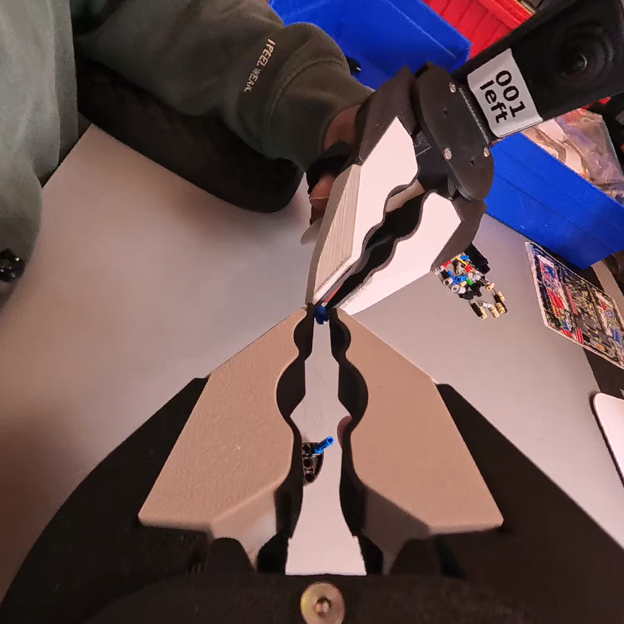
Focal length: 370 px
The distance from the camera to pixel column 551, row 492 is 0.06 metres.
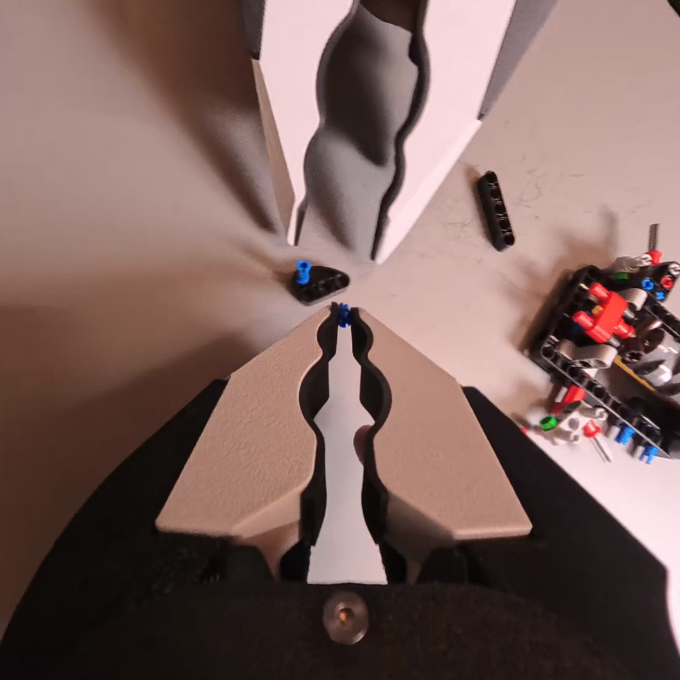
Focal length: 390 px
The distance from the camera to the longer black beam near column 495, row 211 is 0.19 metres.
